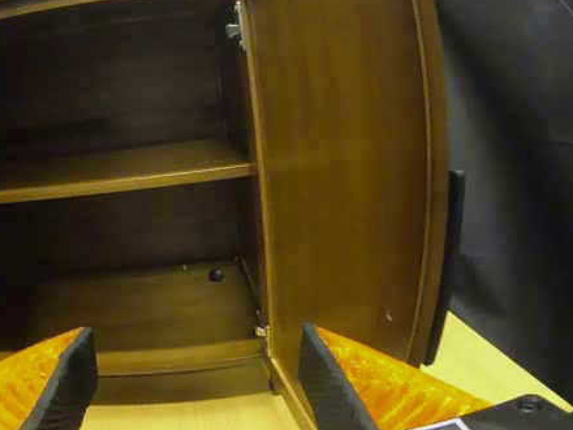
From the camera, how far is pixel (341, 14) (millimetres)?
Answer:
183mm from the camera.
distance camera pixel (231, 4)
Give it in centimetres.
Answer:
I'd estimate 39.8cm.
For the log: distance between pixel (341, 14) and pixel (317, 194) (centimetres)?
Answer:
Approximately 13.6cm.
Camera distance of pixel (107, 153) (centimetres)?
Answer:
I'd say 58.3cm.
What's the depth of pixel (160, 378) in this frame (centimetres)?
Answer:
About 60.0cm.
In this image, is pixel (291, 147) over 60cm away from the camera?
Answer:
Nope.
